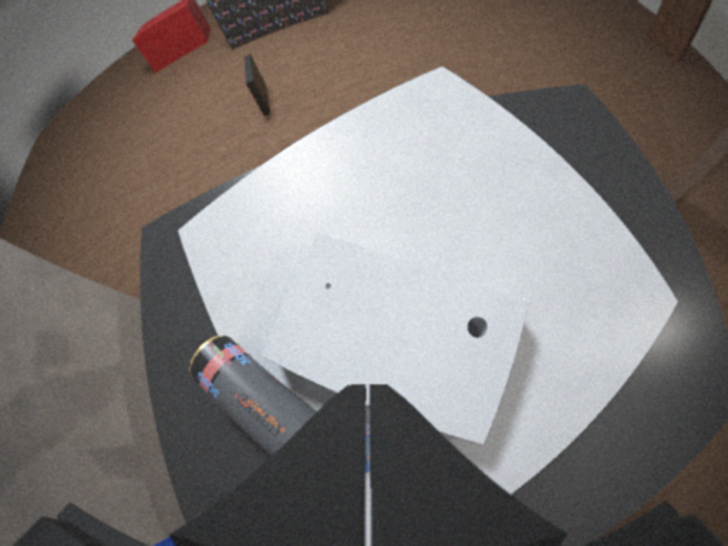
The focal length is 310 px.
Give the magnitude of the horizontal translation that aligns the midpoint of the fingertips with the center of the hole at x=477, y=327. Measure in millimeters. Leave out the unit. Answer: 78
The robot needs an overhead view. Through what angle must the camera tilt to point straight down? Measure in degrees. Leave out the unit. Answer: 20
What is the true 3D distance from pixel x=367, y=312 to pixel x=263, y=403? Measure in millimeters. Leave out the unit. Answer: 107
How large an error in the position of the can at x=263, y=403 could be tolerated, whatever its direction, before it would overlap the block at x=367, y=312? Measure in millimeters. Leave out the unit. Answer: 9
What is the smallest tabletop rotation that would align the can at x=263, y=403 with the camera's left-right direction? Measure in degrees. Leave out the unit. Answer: 35
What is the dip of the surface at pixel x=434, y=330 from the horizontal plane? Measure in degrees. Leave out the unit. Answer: 0
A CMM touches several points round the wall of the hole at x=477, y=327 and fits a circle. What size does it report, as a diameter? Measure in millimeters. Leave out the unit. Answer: 17
